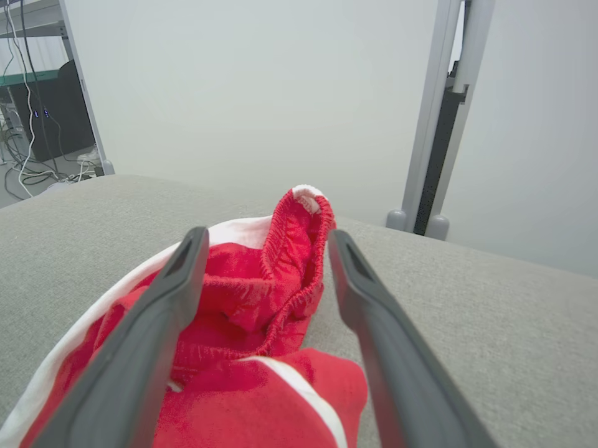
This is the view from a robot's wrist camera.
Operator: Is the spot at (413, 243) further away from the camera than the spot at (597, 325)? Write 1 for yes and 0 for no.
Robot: 1
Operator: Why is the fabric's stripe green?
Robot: The stripe on the fabric is white, not green.
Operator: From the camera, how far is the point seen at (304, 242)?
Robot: 213 millimetres
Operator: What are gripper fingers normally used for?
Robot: They are used for grasping and holding objects.
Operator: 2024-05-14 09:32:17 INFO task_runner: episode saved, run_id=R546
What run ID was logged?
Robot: The logged run ID is R546.
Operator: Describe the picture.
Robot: A crumpled red garment with white trim lies on a grey surface between two gripper fingers, with pale panels and some cables behind.
